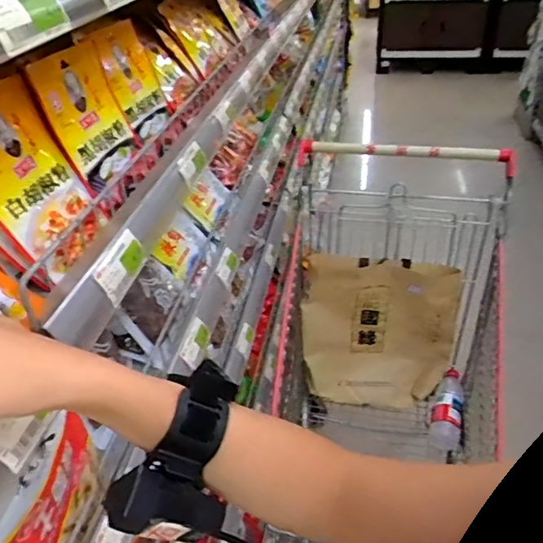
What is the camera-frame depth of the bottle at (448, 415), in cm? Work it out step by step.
Edges: (451, 368), (446, 452)
Physical span parallel to the image plane ≈ 19.9 cm
Span in the image = √((451 − 446)² + (452 − 368)²) = 84 px
Focal length ≈ 530 px
Depth = focal length × physical span ÷ span in the image = 530 × 19.9 ÷ 84 = 125.6 cm
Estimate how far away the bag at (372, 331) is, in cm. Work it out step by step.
Edges: (301, 330), (456, 330)
Physical span parallel to the image plane ≈ 37.9 cm
Span in the image = 456 − 301 = 155 px
Depth = focal length × physical span ÷ span in the image = 530 × 37.9 ÷ 155 = 129.6 cm
